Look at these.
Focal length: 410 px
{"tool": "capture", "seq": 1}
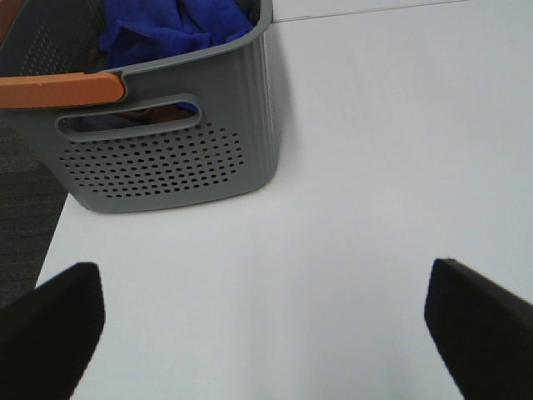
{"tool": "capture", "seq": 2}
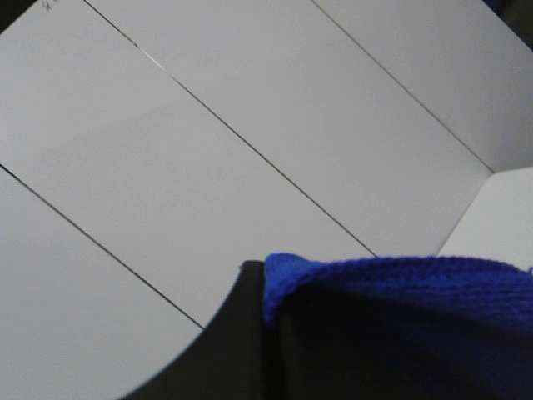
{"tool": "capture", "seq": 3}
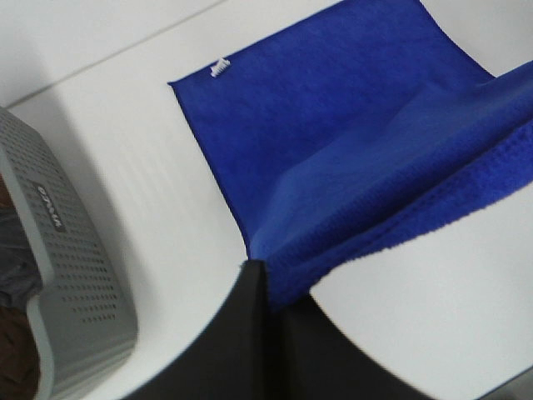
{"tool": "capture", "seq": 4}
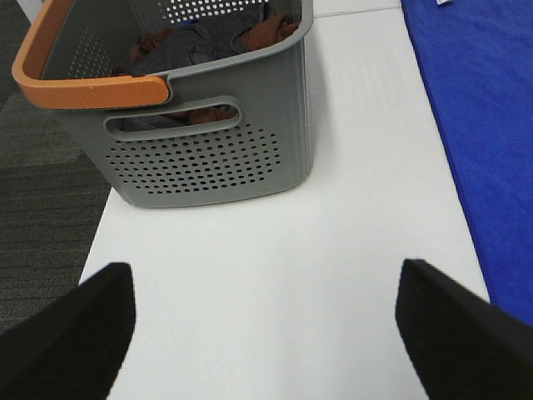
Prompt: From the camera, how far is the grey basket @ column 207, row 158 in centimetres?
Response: 40.1 centimeters

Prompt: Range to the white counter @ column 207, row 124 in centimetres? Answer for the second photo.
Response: 98.5 centimeters

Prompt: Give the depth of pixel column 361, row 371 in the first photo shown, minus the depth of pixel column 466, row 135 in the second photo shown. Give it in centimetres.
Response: -77.5 centimeters

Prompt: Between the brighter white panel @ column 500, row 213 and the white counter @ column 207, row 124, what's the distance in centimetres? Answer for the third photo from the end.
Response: 71.3 centimeters

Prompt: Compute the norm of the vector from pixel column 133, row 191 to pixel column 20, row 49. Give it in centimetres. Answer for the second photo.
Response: 39.1 centimeters

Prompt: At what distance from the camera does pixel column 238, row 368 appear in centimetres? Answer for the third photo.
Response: 6.7 centimeters

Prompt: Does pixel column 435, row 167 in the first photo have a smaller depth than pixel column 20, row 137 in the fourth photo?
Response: yes

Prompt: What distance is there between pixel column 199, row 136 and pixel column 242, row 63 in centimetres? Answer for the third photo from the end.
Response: 21.2 centimeters

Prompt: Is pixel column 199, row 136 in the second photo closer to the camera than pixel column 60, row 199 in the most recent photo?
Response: yes

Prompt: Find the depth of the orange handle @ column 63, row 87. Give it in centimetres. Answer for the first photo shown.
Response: 30.6 centimeters

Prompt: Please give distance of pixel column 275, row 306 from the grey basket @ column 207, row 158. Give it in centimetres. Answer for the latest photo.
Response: 15.5 centimeters

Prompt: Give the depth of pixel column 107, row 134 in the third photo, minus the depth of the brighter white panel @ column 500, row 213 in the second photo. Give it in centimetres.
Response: -42.8 centimeters

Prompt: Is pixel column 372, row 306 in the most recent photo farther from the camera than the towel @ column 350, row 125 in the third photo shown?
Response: no

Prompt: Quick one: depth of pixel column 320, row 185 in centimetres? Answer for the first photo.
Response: 46.3 centimeters

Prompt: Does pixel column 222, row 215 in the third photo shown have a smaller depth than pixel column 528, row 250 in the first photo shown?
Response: no

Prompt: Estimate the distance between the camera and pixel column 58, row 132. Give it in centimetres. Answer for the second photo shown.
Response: 91.4 centimeters

